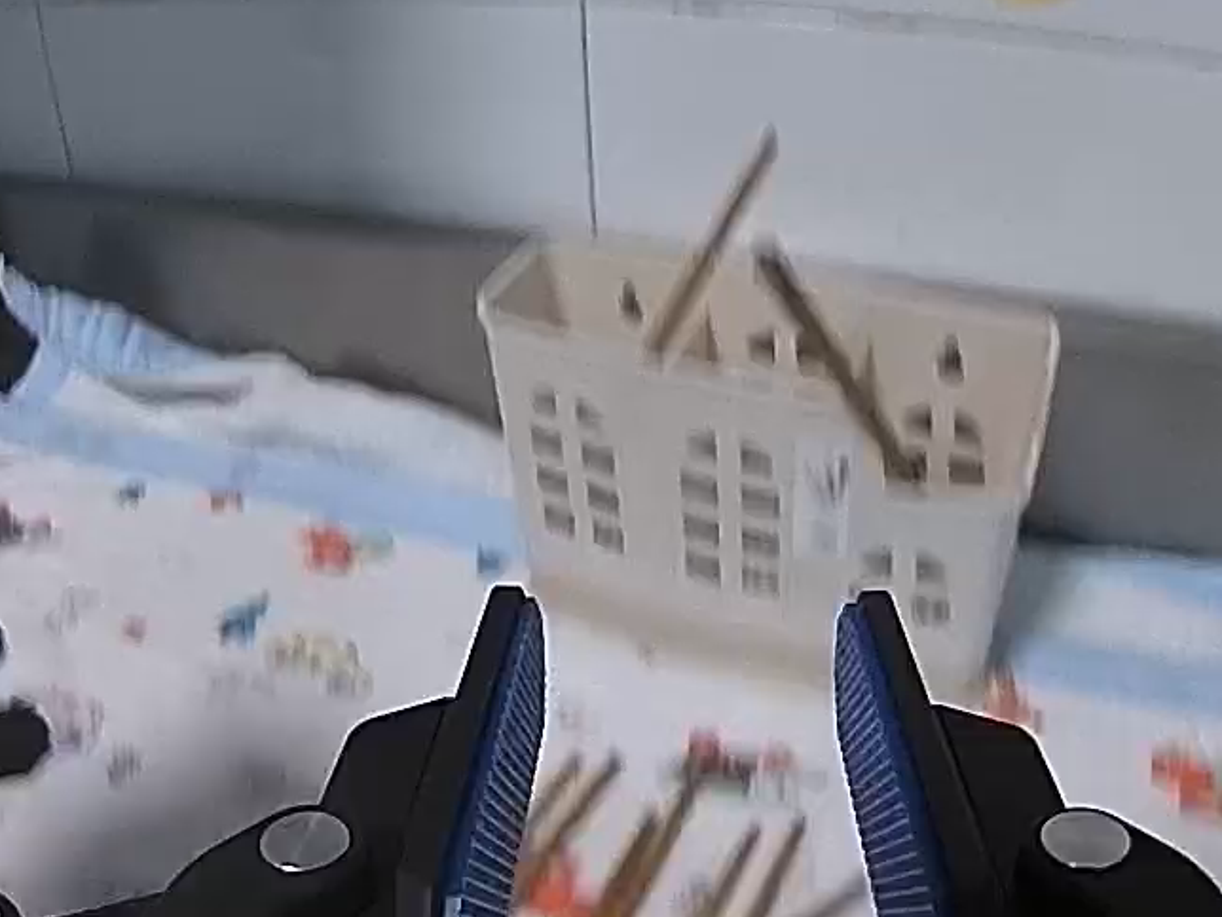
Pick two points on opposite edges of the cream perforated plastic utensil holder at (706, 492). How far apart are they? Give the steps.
Real span ~ 18.7 cm
Edge pixels: (501, 410), (1021, 512)
Span in the image = sqrt((1021 - 501)**2 + (512 - 410)**2) = 530 px
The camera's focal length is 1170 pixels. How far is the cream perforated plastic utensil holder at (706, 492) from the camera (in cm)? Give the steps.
Depth = focal length * real span / span in the image = 1170 * 18.7 / 530 = 41.3 cm
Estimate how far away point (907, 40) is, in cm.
43.2
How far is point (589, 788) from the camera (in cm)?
39.3
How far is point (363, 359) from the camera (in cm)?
56.3
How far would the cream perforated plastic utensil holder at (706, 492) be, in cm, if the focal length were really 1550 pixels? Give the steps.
Depth = focal length * real span / span in the image = 1550 * 18.7 / 530 = 54.7 cm
